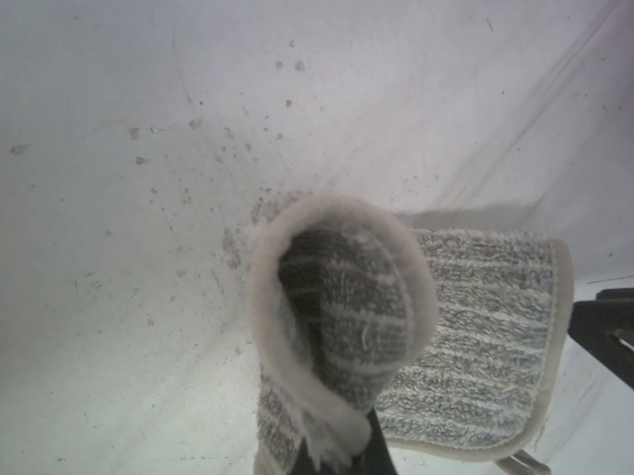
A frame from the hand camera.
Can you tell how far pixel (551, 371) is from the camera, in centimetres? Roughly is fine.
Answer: 13 cm.
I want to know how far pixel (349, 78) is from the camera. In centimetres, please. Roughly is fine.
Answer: 13 cm.
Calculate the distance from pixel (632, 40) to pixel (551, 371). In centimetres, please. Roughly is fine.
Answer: 16 cm.
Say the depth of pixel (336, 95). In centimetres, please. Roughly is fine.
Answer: 13 cm.
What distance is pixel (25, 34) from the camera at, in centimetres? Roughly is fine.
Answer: 13 cm.
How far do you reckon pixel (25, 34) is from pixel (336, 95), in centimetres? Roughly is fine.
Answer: 15 cm.
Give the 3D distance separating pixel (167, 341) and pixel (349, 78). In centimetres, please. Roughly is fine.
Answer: 15 cm.
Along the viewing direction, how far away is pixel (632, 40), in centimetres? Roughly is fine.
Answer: 13 cm.
